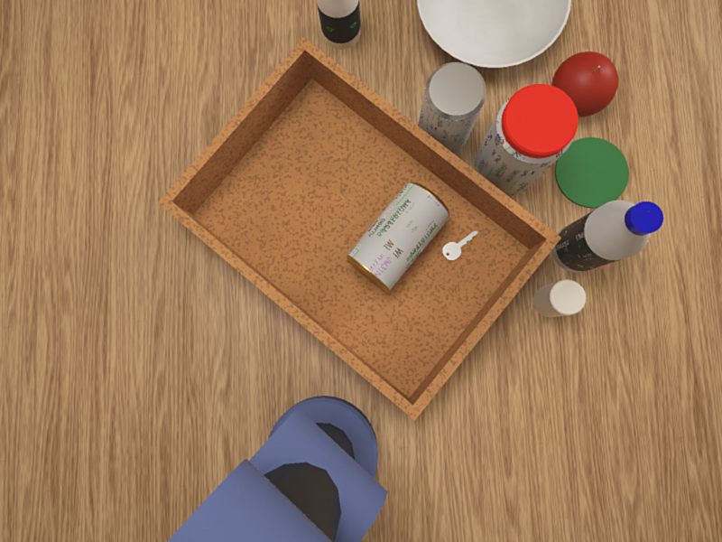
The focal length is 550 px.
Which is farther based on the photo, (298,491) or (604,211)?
(604,211)

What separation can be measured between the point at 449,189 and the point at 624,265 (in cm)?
23.6

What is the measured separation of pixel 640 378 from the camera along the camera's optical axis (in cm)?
66.3

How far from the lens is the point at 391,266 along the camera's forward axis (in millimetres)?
624

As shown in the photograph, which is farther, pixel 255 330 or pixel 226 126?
pixel 255 330

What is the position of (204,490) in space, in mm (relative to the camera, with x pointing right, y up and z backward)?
(-189, -266, -661)

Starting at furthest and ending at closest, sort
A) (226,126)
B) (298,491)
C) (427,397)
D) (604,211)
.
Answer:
(226,126)
(427,397)
(604,211)
(298,491)

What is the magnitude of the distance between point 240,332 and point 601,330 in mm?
446

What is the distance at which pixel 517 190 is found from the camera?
0.665 metres

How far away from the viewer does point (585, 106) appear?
0.654 m

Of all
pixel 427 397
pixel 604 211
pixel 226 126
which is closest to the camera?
pixel 604 211

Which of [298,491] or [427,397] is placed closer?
[298,491]

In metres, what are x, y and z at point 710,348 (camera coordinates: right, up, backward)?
(0.425, -0.094, -0.665)

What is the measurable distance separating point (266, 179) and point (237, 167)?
41 millimetres

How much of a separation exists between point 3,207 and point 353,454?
0.550 m

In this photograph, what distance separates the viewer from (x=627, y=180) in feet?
2.260

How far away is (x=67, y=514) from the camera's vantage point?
0.663 metres

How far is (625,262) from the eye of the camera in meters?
0.680

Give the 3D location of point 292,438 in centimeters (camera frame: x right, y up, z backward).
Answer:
(-5.7, -13.9, -45.4)

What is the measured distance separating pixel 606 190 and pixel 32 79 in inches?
30.17

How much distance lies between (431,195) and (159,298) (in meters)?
0.363

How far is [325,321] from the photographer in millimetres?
679

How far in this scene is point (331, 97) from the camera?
71.4 cm
